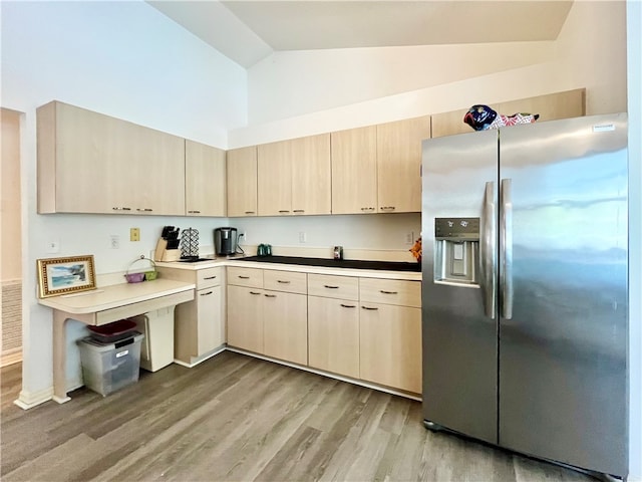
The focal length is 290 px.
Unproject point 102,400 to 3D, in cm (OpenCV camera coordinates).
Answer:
(-162, 118, 218)

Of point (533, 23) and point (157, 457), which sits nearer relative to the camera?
point (157, 457)

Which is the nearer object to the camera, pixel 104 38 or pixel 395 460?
pixel 395 460

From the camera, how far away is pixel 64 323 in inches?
84.0

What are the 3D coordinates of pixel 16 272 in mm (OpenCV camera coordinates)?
(-2864, 297, 2764)

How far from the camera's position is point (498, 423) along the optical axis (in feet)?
5.28

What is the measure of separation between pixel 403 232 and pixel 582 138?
59.0 inches

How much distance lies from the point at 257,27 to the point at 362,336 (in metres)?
3.15

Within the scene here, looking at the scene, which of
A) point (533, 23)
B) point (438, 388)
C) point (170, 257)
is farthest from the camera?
point (170, 257)

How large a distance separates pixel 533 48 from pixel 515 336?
2322mm

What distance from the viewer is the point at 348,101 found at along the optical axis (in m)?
3.10

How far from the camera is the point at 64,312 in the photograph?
209 centimetres

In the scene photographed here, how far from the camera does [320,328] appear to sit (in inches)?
97.1

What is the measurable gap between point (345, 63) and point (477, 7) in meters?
1.33

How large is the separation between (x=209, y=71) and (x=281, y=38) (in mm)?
931

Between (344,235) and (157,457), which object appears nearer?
(157,457)

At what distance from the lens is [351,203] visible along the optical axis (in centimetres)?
268

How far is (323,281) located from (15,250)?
290cm

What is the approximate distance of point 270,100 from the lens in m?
3.65

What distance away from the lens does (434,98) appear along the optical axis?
7.99 ft

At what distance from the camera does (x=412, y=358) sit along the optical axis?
2.10 metres

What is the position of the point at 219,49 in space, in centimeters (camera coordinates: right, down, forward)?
(-120, -224, 345)

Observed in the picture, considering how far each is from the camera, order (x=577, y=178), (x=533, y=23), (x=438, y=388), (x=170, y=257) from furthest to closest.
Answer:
(x=170, y=257), (x=533, y=23), (x=438, y=388), (x=577, y=178)
